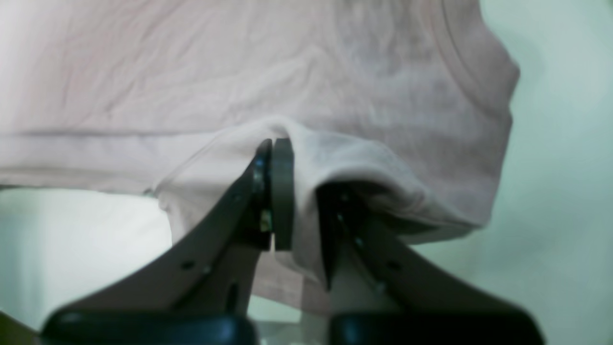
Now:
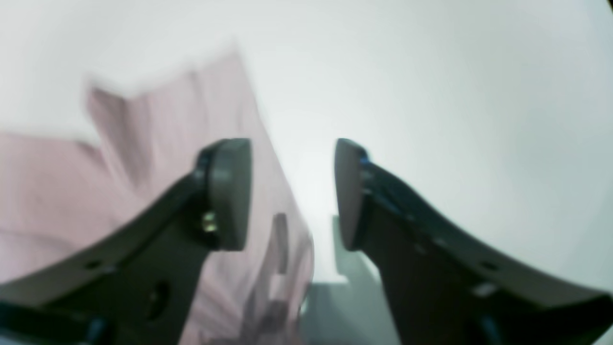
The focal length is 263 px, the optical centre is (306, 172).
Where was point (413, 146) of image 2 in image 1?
out of view
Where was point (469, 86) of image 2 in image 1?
out of view
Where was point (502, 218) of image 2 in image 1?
out of view
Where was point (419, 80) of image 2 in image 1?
out of view
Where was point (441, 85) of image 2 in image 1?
out of view
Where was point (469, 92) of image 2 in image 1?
out of view
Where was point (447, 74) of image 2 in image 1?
out of view
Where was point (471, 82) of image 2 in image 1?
out of view
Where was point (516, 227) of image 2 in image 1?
out of view
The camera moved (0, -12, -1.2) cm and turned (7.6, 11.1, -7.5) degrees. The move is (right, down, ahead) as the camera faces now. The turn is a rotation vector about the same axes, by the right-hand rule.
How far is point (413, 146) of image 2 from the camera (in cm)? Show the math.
In image 1: out of view, so can't triangulate
Depth by eye ≈ 20.6 cm
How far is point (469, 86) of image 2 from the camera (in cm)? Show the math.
In image 1: out of view, so can't triangulate
Depth by eye ≈ 21.1 cm
